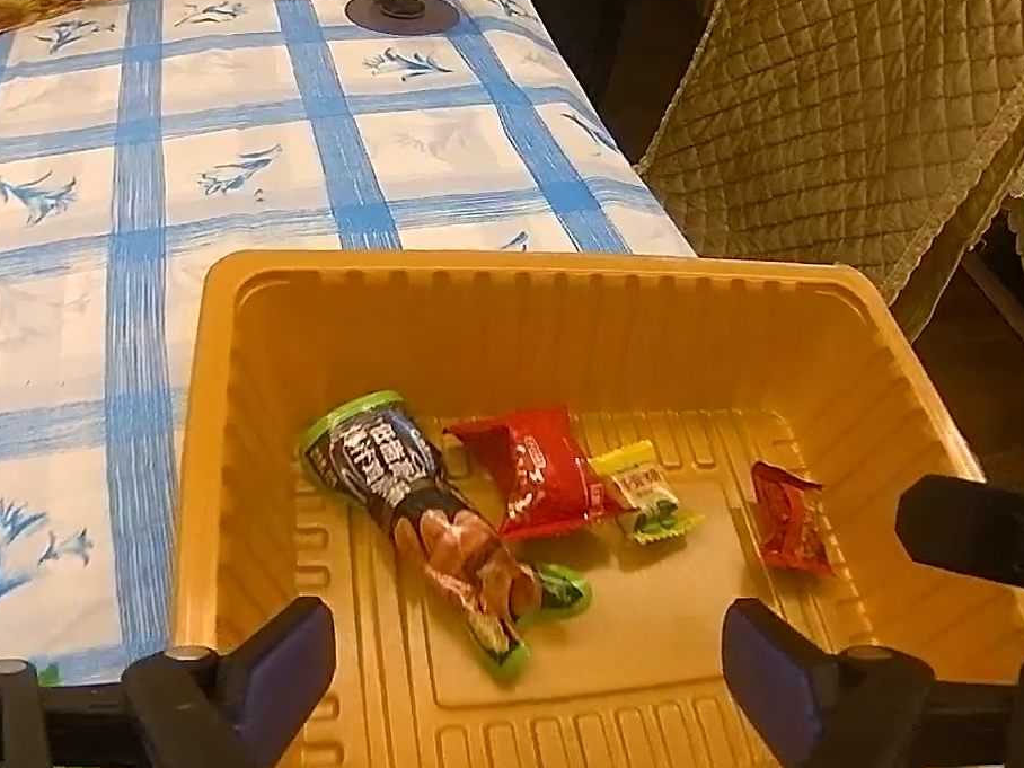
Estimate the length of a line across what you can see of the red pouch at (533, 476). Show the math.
True size ≈ 4.9 cm
Endpoints: (505, 415), (561, 534)
Size in the image = √((561 - 505)² + (534 - 415)²) = 132 px
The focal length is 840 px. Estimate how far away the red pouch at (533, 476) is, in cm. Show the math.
Depth = focal length · true size / size in the image = 840 · 4.9 / 132 = 31.2 cm
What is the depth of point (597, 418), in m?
0.357
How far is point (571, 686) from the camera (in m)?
0.277
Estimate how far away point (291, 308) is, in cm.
29.8
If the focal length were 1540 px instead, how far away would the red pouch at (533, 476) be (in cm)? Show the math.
Depth = focal length · true size / size in the image = 1540 · 4.9 / 132 = 57.2 cm
